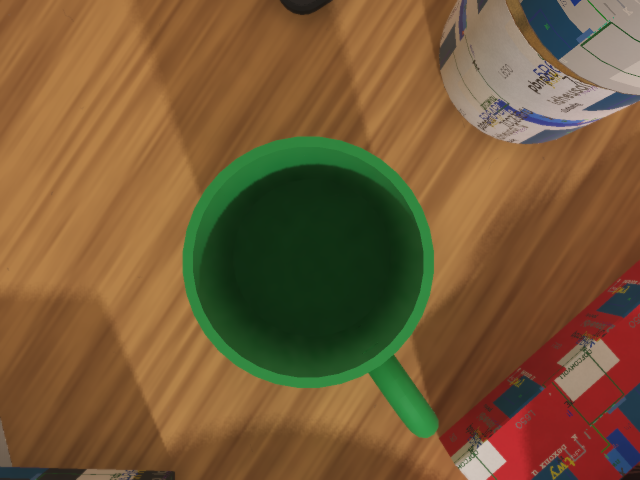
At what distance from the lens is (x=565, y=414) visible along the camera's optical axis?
0.266m

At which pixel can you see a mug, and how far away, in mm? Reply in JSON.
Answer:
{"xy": [313, 269], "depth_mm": 301}

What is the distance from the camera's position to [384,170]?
0.674ft

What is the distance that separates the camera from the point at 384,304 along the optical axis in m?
0.274

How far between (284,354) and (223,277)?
4.1 centimetres

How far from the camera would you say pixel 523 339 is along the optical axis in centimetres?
30.5

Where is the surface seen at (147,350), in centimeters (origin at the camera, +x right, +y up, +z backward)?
(-7.4, -4.7, -30.5)

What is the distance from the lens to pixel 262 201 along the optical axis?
301 mm

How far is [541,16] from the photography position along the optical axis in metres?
0.182

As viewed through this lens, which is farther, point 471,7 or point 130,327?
point 130,327

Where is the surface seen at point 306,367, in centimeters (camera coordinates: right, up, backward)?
(-0.4, -4.0, -22.2)

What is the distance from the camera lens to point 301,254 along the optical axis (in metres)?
0.301

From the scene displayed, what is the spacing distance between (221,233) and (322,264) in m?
0.060

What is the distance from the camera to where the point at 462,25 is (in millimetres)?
252

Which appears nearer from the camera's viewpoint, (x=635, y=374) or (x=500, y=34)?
(x=500, y=34)

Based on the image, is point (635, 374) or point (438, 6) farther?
point (438, 6)

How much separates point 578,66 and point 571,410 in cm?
13.7

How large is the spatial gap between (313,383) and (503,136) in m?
0.144
